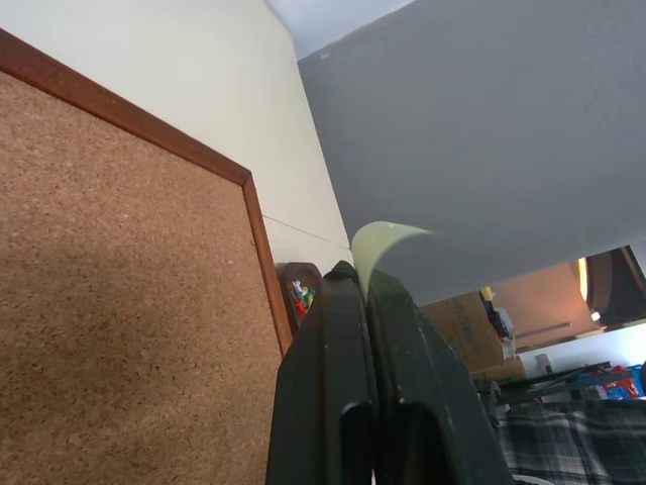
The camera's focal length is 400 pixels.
Prompt: I need to know which of point x=551, y=260 and point x=92, y=130 is farther from the camera.
Response: point x=551, y=260

Prompt: Determine the distance from point x=551, y=260 to point x=588, y=66. Report lengths in metres. Number only.
Response: 0.303

Prompt: How far away from the viewer does point x=54, y=338 sit? Report lengths in metres. Number only.
Response: 0.128

Prompt: Estimate the camera's range to point x=200, y=408. Report lengths in metres. Number only.
Response: 0.178

Prompt: Distance between point x=54, y=338 and point x=200, y=408 please
Report lengths in metres. Number only.
Response: 0.073

Prompt: Measure how far point x=386, y=298 and point x=390, y=43 are from each other. Report lengths in metres. Number only.
Response: 0.731

Prompt: Which has the larger depth value, point x=390, y=43 or point x=588, y=66?
Response: point x=390, y=43

Prompt: Quick sanity check: point x=386, y=298 more than 0.036 m out from the camera? Answer yes or no.
Response: Yes.

